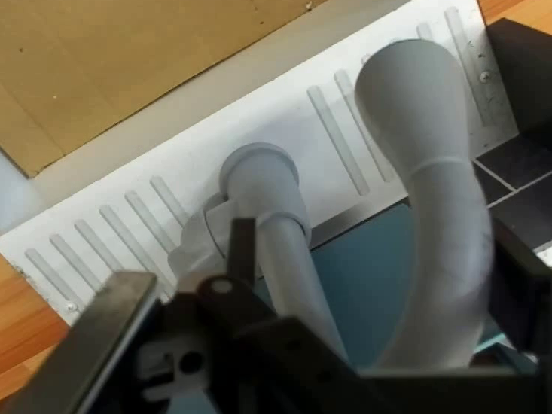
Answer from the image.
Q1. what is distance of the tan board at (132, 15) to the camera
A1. Maybe 38.1 centimetres.

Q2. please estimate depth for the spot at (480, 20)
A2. 32.4 centimetres or so.

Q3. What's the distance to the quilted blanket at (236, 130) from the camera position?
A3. I can't answer that: there isn't a quilted blanket in the photo.

